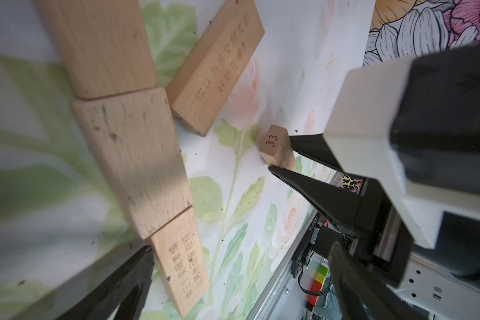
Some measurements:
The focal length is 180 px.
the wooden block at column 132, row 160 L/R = left
